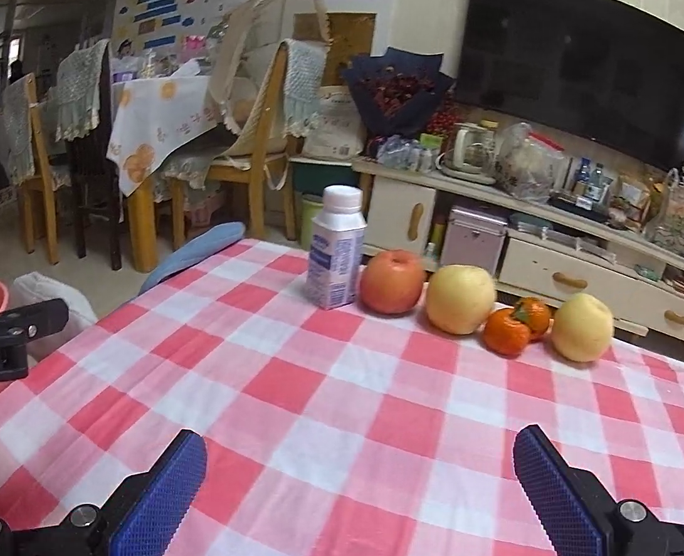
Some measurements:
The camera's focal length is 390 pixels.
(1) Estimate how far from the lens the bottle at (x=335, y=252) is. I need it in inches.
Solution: 16.3 in
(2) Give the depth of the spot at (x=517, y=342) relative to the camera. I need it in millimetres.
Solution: 381 mm
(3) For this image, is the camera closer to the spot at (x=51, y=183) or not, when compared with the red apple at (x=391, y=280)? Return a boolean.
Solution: False
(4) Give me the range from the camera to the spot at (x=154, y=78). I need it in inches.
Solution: 45.4 in
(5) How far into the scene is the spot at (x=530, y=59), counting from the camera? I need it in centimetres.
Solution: 127.9 cm
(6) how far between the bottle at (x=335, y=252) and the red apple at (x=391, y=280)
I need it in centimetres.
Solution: 7.0 cm
